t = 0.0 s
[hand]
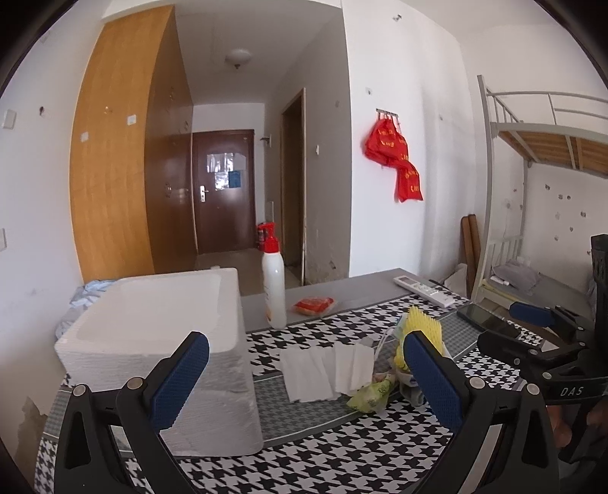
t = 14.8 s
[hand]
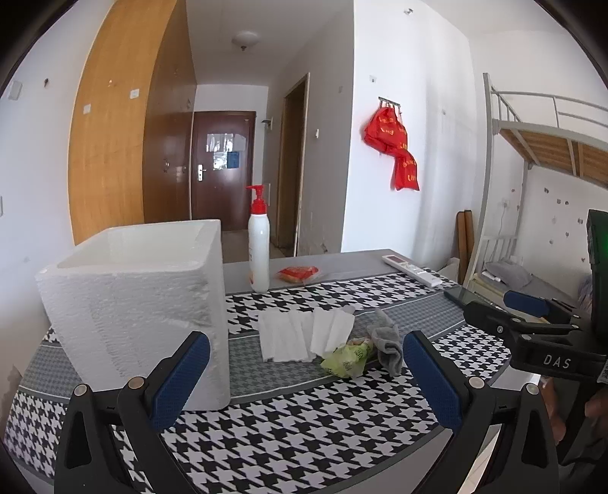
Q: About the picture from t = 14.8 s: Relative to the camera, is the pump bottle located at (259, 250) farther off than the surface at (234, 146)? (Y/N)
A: N.
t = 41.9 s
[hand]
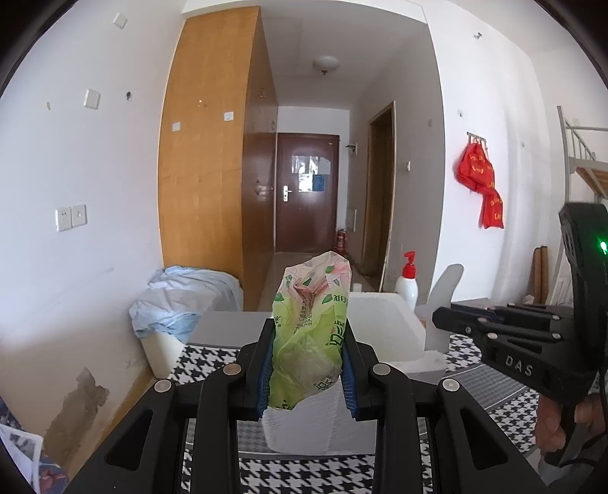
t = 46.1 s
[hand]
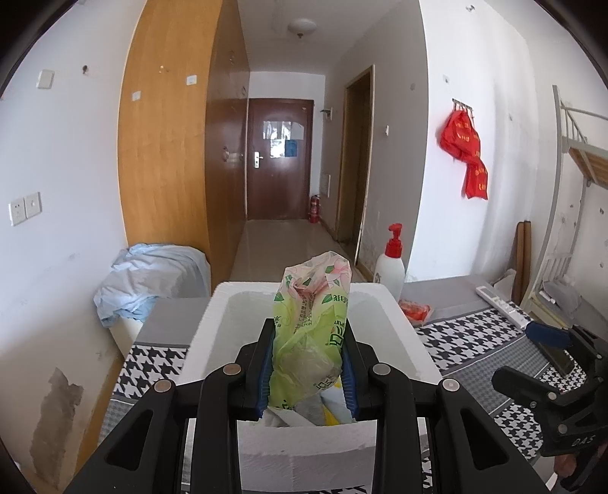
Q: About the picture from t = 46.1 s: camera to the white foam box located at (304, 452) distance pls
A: The camera is 0.09 meters from the white foam box located at (304, 452).
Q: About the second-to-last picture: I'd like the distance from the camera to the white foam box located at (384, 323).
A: Close to 0.31 meters.
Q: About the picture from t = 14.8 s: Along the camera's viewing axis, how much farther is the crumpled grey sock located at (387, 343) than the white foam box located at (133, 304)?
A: Estimated 0.11 meters.
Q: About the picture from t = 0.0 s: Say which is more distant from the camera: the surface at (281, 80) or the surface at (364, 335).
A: The surface at (281, 80) is the more distant one.
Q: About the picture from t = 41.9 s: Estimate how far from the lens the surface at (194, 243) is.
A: Close to 1.38 meters.
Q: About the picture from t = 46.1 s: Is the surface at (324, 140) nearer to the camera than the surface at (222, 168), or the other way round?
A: Going with the surface at (222, 168).
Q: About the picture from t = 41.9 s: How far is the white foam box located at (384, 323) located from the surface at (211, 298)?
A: Around 1.04 meters, point to point.
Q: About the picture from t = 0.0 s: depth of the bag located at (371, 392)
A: It's roughly 0.24 meters from the lens.
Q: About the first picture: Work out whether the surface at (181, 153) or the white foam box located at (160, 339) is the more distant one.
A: The surface at (181, 153) is the farther one.
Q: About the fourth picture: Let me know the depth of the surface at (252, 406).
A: I'd estimate 0.06 meters.
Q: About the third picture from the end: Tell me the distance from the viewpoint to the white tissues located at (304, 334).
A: 0.33 meters, roughly.
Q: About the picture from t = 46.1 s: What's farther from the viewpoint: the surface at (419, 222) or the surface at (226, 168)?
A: Looks like the surface at (226, 168).
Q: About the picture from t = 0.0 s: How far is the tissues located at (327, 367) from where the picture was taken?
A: It's about 0.33 meters away.
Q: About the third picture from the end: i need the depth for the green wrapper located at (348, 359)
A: The depth is 0.24 meters.
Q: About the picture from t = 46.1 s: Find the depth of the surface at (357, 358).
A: It's 0.08 meters away.
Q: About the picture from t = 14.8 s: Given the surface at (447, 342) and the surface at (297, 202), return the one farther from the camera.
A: The surface at (297, 202) is deeper.
